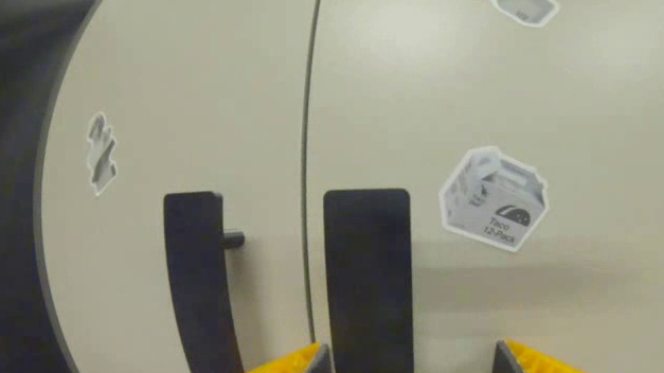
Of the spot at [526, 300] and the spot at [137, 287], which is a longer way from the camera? spot at [137, 287]
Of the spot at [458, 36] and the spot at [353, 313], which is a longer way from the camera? spot at [458, 36]
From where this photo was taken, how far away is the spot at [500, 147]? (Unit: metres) 0.122
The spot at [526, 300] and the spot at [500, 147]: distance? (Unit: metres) 0.072
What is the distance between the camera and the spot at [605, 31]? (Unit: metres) 0.111
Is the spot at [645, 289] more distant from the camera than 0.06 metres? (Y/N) Y
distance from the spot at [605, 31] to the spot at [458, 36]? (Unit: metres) 0.080
